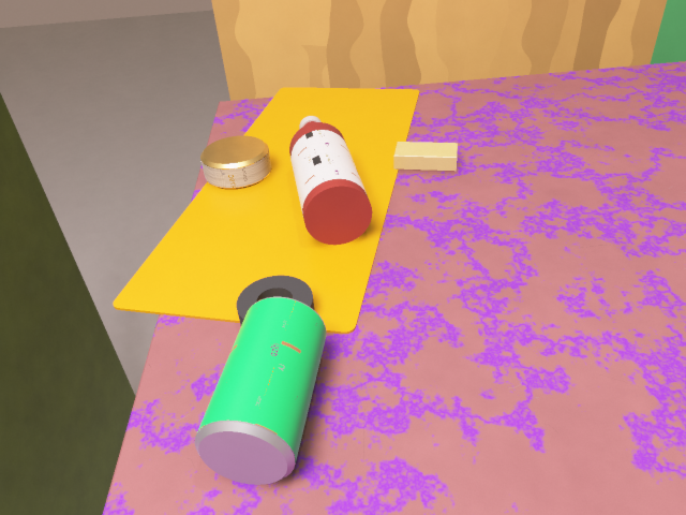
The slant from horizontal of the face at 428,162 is 89°.
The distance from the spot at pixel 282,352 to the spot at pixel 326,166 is 0.248 m.
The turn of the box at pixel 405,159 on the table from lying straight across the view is 10°.
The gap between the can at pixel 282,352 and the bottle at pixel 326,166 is 0.140 m.
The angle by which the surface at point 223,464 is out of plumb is 0°.
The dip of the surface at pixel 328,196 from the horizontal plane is 90°.
